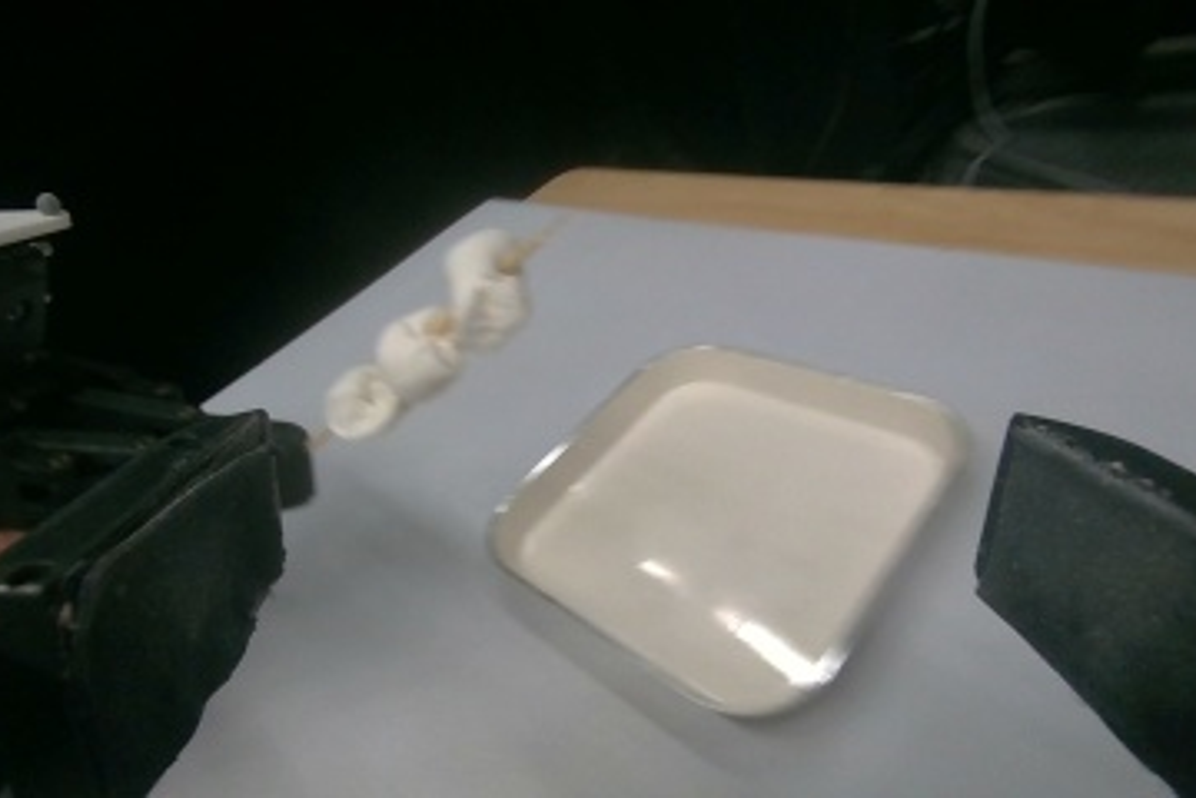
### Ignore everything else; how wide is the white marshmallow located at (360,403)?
0.8 inches

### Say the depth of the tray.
11.4 inches

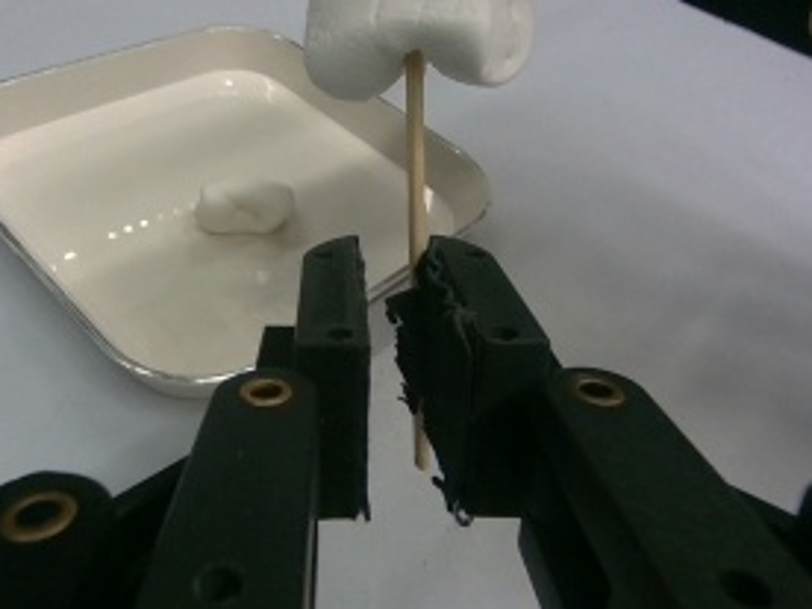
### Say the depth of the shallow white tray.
9.3 inches

